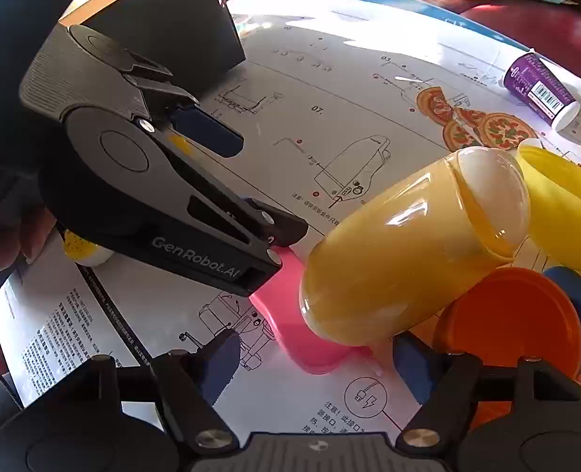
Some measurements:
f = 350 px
How far is the spot at pixel <72, 99> from me, looking through this camera (m)? Digits only.
0.086
So how far away from us is the spot at pixel <475, 268> in this picture (m)? Digits only.
0.101
Need the farther of the spot at pixel <78, 92> and the spot at pixel <392, 164> from the camera.
spot at pixel <392, 164>
